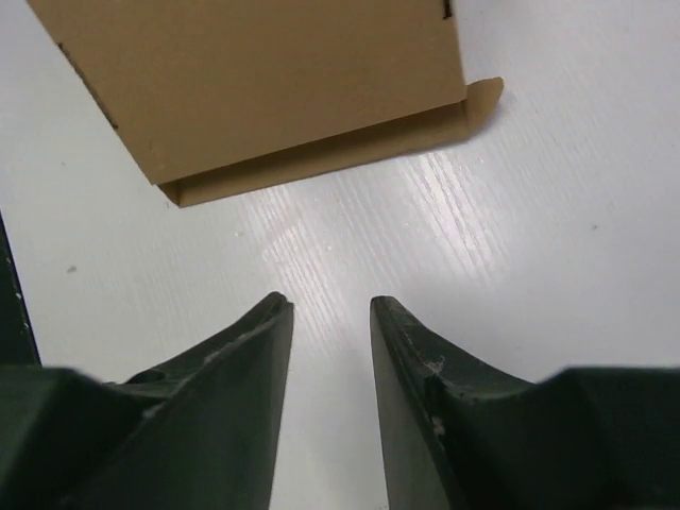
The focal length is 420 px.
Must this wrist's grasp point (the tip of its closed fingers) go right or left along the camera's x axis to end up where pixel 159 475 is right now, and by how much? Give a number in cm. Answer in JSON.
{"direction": "left", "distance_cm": 1.9}

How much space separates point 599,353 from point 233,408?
8.37 inches

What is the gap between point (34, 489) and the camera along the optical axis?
0.099ft

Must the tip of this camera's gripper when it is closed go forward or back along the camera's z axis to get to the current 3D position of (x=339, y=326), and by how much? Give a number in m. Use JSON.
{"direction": "forward", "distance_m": 0.104}

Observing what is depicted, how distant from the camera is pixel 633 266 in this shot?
21.5 cm

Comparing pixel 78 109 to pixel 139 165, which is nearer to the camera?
pixel 139 165

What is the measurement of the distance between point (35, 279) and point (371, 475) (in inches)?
11.29

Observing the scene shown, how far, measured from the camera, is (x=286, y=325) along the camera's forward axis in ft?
0.460

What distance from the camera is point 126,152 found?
0.309 m

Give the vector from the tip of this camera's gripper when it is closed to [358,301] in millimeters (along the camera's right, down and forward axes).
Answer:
(15, 11, 102)

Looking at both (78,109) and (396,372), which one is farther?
(78,109)

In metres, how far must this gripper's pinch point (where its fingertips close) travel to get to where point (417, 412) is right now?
0.078

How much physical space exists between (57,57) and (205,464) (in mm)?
396

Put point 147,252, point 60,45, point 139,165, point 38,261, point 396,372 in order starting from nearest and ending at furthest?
point 396,372 → point 60,45 → point 139,165 → point 147,252 → point 38,261

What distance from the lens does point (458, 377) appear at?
75mm

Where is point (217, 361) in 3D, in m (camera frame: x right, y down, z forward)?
(-0.024, 0.022, 0.083)

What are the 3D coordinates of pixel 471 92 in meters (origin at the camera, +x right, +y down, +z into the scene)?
(0.078, -0.092, 0.240)

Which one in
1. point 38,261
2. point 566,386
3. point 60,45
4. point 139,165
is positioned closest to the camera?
point 566,386

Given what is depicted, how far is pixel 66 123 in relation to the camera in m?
0.328

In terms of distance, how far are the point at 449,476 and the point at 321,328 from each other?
197 millimetres

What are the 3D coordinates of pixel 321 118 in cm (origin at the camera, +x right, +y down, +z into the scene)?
(-0.9, -7.4, 23.2)

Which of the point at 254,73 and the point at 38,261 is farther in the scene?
the point at 38,261

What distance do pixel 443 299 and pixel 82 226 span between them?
269mm

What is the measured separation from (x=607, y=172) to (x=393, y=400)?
195 mm

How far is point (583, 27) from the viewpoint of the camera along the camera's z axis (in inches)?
9.17

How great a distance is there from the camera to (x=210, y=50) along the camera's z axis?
210 millimetres

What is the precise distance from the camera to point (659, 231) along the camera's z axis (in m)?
0.213
